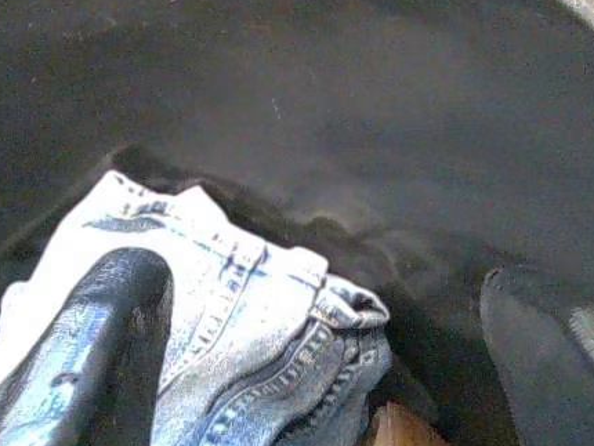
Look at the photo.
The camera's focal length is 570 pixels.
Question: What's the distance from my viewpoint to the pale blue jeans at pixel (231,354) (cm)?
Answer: Around 28.6 centimetres.

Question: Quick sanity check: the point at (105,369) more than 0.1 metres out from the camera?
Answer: no

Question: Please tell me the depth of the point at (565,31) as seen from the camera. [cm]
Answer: 12.4 centimetres or so.

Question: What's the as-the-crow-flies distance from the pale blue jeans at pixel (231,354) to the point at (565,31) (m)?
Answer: It comes to 0.214 metres.

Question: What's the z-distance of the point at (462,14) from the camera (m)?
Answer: Close to 0.154 metres.

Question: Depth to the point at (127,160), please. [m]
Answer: Roughly 0.301 metres.

